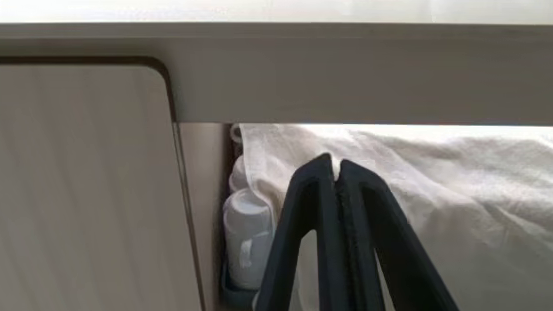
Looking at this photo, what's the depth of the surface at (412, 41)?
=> 54 cm
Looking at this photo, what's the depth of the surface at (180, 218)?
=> 67 cm
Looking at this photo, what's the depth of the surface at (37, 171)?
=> 63 cm
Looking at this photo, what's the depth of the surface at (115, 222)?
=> 68 cm
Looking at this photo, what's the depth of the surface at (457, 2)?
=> 56 cm
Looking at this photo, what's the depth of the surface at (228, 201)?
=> 86 cm
